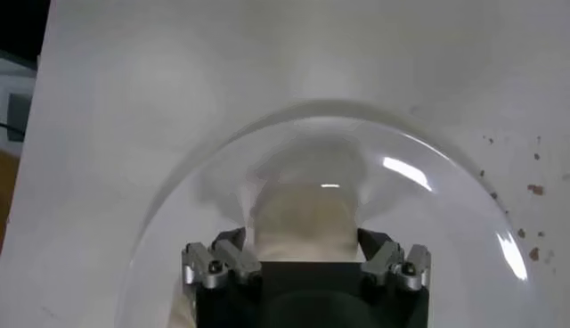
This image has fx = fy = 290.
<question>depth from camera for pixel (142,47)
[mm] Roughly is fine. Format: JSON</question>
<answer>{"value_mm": 256}</answer>
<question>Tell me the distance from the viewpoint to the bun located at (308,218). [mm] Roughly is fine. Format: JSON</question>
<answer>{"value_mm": 240}</answer>
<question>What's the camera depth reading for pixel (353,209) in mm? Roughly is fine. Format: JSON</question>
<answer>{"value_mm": 243}</answer>
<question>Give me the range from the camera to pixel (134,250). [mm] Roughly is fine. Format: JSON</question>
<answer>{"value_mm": 239}</answer>
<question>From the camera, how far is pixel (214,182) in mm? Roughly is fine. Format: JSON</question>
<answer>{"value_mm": 228}</answer>
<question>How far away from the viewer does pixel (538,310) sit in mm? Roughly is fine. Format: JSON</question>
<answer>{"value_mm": 249}</answer>
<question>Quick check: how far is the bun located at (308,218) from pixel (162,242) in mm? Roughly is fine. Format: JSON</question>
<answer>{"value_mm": 116}</answer>
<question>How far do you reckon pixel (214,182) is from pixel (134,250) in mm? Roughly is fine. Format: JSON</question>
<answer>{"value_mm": 89}</answer>
